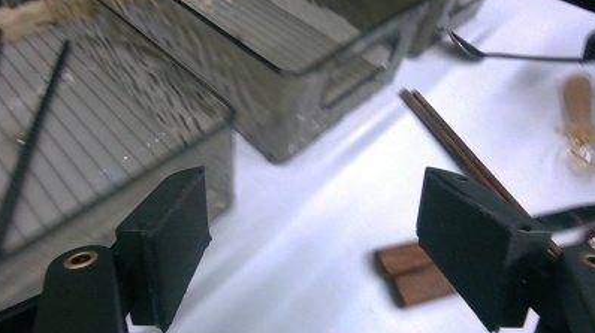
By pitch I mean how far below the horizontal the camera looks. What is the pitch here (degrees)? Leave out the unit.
54
